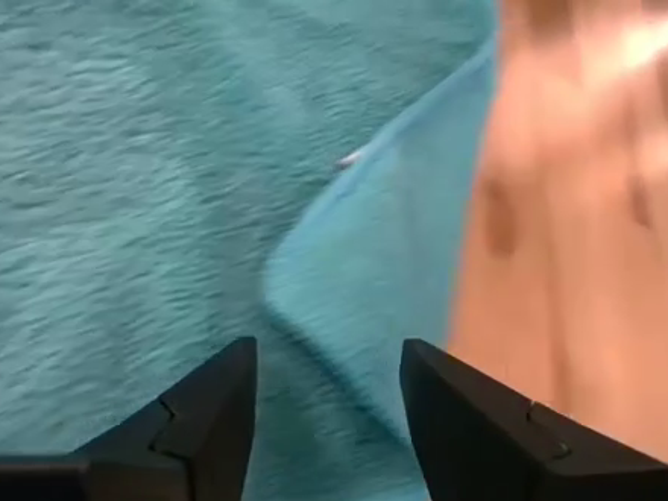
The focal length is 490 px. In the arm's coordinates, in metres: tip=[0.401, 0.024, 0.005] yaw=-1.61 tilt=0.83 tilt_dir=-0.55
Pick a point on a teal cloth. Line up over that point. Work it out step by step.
Teal cloth: pixel (72, 152)
Where the gripper would land: (302, 375)
Error right in the picture ≈ -0.061 m
Error up in the picture ≈ 0.045 m
Picture right, in the arm's axes = (cos(yaw), sin(yaw)) = (cos(-1.61), sin(-1.61)) = (-0.039, -0.999)
Picture up, in the arm's axes = (-sin(yaw), cos(yaw)) = (0.999, -0.039)
Move = error right · picture right + error up · picture up = -0.061 · (-0.039, -0.999) + 0.045 · (0.999, -0.039) = (0.047, 0.059) m
Target = tip + move = (0.401, 0.024) + (0.047, 0.059) = (0.448, 0.083) m
Length of the move = √(0.047² + 0.059²) = 0.075 m
Already lined up (within 0.02 m)? 0.075 ≥ 0.02, so no
